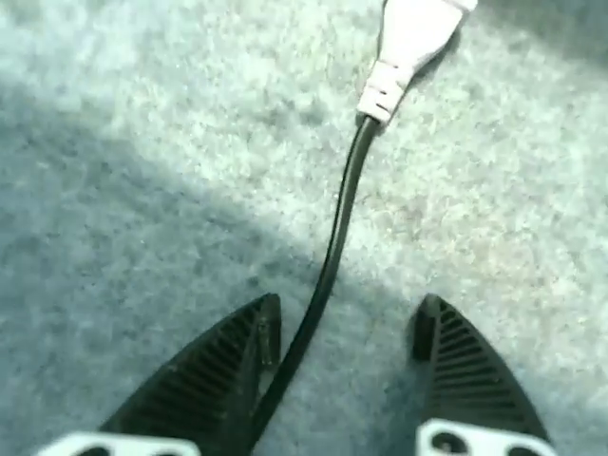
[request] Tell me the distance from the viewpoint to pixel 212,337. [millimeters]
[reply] That's 99 millimeters.
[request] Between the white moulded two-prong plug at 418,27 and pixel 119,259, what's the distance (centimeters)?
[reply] I get 9.8 centimeters.
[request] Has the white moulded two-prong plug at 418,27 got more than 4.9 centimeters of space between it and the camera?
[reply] Yep
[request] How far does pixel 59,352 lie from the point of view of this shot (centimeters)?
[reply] 11.3 centimeters.
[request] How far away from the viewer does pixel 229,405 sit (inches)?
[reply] Close to 3.4 inches.
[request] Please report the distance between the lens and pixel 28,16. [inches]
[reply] Its depth is about 4.5 inches.
